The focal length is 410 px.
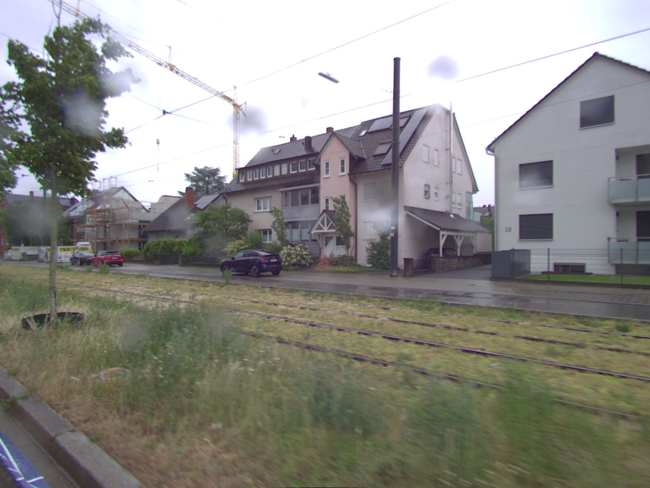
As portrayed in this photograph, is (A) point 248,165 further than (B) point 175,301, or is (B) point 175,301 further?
(A) point 248,165

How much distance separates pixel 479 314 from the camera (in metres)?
9.63

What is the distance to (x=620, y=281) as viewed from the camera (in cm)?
1655

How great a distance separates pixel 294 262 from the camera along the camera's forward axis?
89.1 feet

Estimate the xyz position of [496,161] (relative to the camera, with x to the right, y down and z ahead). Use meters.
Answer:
(9.96, -4.65, 23.55)

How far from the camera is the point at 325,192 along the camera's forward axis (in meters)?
30.6

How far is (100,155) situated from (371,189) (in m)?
22.8

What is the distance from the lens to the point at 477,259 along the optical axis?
28855mm

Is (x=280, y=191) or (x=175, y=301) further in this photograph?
(x=280, y=191)

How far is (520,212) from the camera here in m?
22.8

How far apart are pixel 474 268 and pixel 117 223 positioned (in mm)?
48456

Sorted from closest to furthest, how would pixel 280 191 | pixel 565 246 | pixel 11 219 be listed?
pixel 565 246
pixel 280 191
pixel 11 219

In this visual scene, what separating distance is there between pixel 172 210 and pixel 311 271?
104 feet

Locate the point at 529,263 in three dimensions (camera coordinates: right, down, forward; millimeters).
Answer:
(11306, 1029, 22412)

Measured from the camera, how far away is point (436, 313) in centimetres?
1016

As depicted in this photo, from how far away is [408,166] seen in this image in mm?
27654

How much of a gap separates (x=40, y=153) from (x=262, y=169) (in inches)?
1221

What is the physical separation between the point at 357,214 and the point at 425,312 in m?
19.9

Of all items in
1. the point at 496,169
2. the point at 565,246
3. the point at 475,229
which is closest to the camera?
the point at 565,246

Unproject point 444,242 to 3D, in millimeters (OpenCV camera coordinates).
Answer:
(7590, -84, 25705)

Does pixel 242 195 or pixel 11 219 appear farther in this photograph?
pixel 11 219

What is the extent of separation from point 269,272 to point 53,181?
16.2 m

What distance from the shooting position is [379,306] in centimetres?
1126
